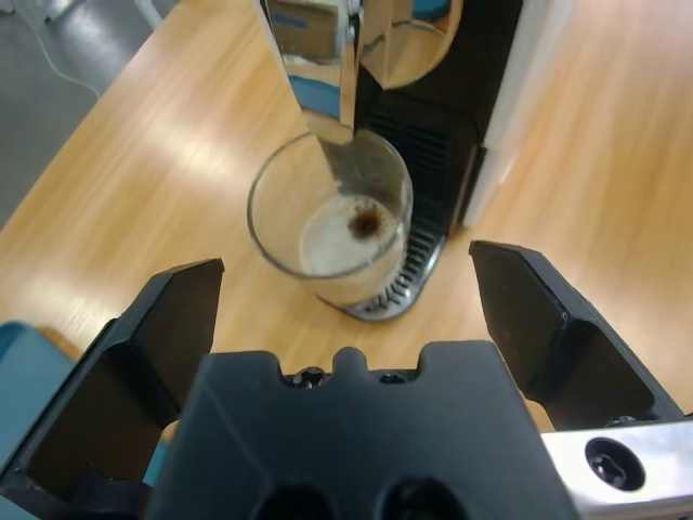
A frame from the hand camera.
In this image, the depth of the surface at column 74, row 122 is roughly 146.8 cm.
The camera's distance to the surface at column 482, row 106 comes out to 10.9 cm.
Out of the surface at column 487, row 17 and the surface at column 414, row 116, the one further from the camera is the surface at column 414, row 116.
The surface at column 631, row 312 sits 19.9 cm from the camera.
The distance of the surface at column 482, row 106 from the surface at column 94, row 369 is about 13.3 cm.
